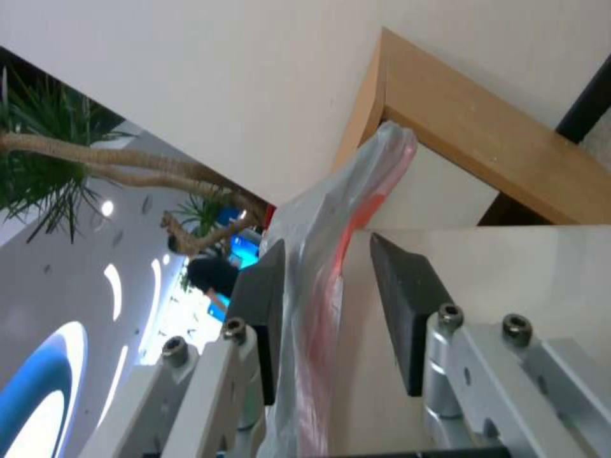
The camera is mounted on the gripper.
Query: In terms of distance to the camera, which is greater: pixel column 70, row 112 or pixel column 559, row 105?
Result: Pixel column 70, row 112
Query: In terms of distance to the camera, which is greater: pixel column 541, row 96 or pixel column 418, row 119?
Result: Pixel column 541, row 96
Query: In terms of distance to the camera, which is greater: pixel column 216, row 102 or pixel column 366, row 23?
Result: Pixel column 216, row 102
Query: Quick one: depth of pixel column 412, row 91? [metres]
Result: Roughly 0.429 meters
